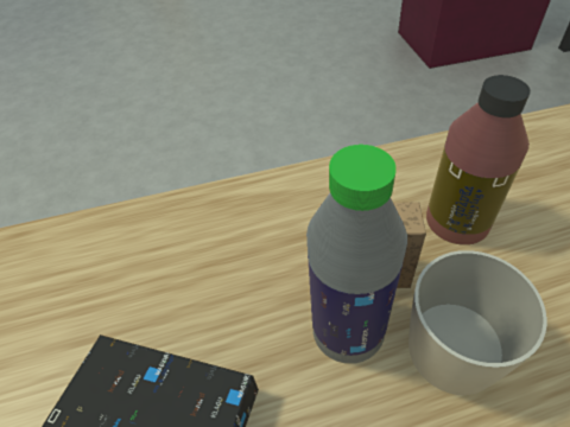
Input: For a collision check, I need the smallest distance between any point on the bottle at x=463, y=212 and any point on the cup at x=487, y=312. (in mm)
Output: 56
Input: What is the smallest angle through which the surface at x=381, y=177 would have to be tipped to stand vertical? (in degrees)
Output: 90
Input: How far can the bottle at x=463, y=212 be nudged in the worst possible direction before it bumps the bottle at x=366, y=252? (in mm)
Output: 89
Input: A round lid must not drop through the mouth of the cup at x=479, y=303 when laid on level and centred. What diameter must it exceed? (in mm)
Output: 72
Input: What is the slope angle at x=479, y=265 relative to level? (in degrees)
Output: 87
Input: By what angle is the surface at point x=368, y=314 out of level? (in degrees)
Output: 90
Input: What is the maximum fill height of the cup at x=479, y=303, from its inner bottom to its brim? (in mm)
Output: 60
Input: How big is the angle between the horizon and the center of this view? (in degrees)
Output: 50
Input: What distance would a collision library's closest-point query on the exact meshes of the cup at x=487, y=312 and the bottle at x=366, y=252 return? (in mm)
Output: 11
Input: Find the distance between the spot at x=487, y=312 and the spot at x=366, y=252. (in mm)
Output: 151
